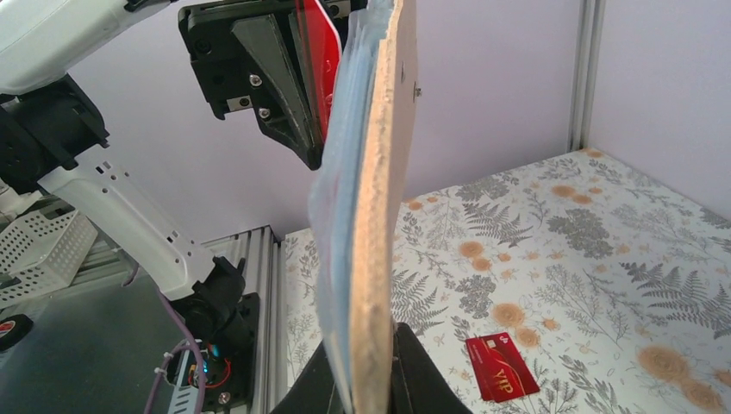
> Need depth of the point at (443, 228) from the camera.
It's about 69.6 cm away.
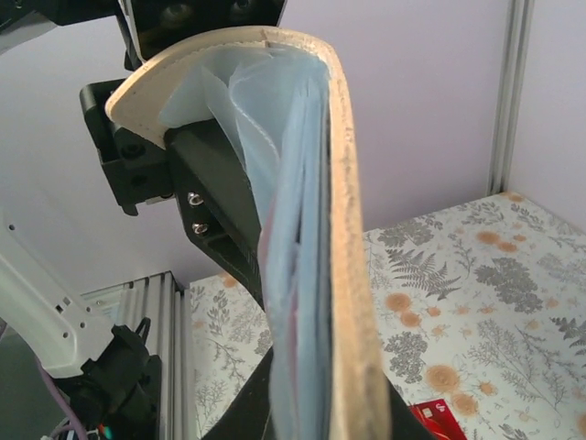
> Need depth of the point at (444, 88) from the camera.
It's about 72.5 cm away.
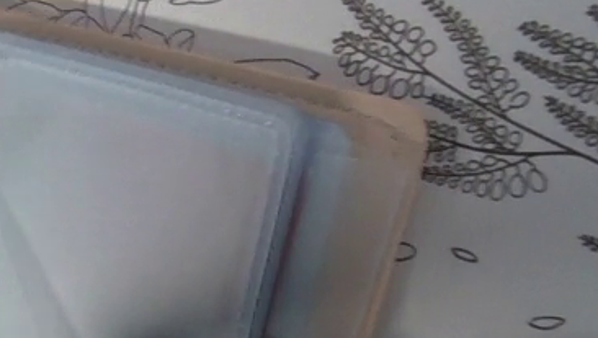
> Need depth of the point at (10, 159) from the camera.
It's about 10.9 cm away.
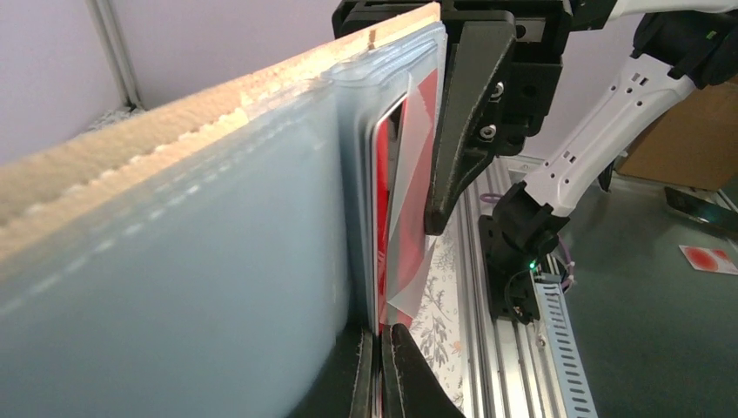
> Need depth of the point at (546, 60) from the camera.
It's about 16.5 cm away.
